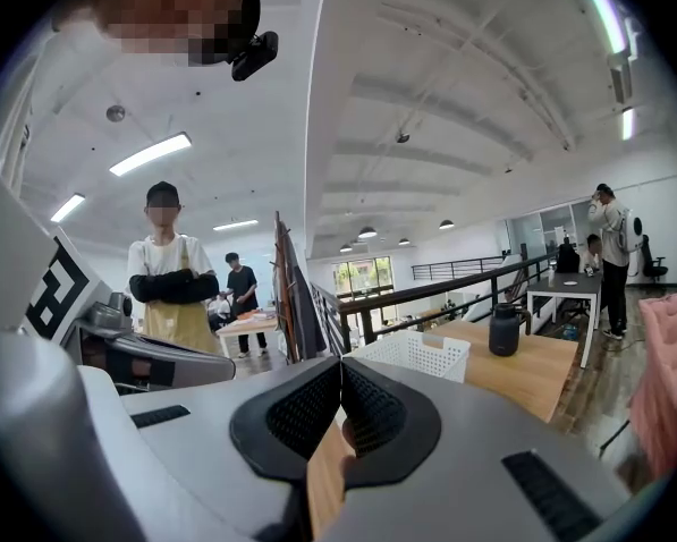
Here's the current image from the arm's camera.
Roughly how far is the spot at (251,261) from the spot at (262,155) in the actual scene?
About 3.38 meters

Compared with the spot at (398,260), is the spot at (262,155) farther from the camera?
No

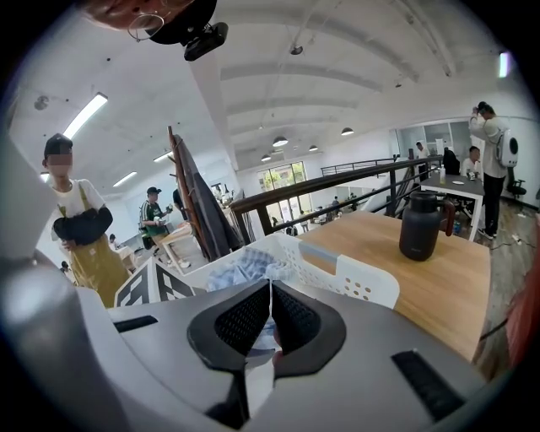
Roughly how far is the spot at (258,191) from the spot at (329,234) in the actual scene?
About 5.90 meters

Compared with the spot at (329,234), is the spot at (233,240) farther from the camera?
Yes

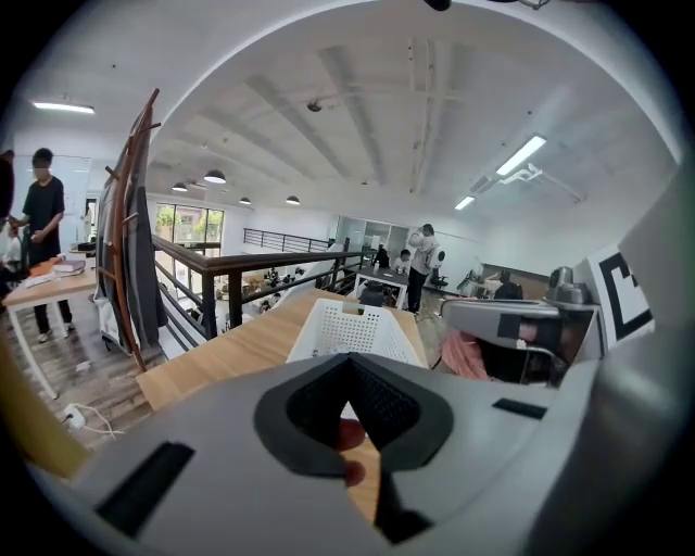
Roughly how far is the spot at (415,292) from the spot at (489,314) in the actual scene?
About 3.32 meters

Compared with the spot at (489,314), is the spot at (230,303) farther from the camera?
Yes

